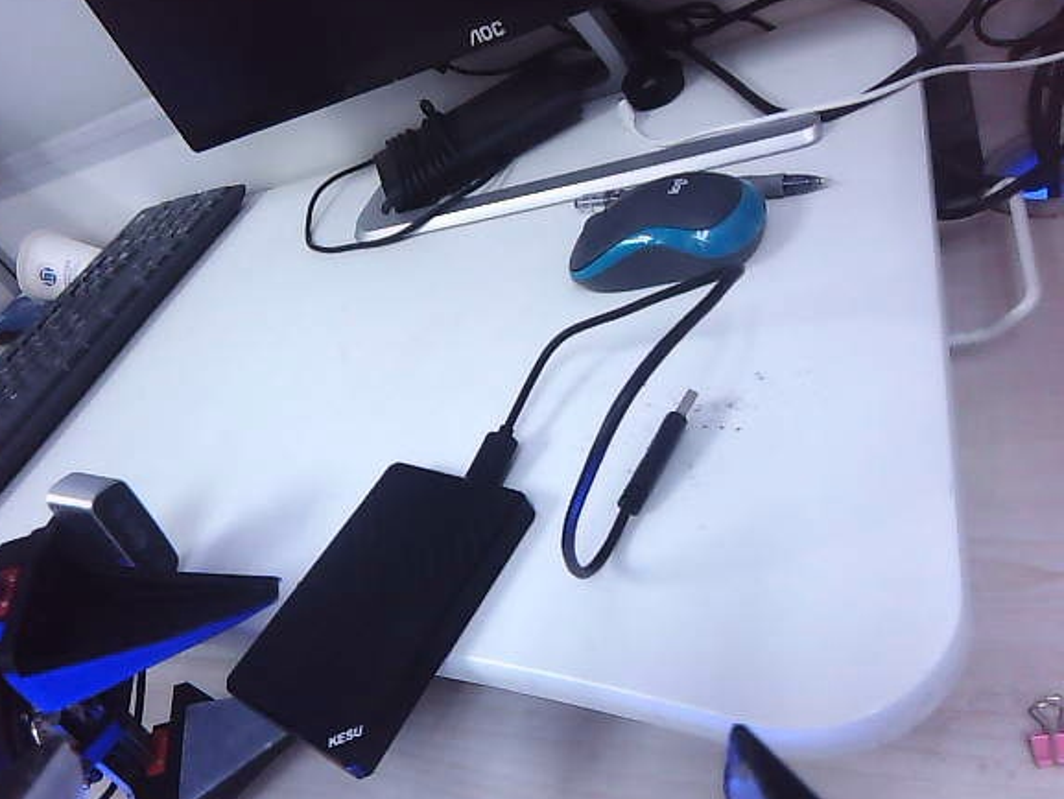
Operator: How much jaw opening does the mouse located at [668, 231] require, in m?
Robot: 0.050 m
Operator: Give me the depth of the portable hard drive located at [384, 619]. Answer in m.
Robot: 0.317 m
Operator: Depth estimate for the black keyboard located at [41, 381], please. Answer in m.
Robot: 0.612 m
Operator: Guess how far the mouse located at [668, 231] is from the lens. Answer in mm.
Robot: 382 mm
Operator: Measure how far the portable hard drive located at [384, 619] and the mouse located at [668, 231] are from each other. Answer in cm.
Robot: 21.2 cm
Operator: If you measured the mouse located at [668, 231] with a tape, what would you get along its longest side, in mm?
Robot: 93 mm
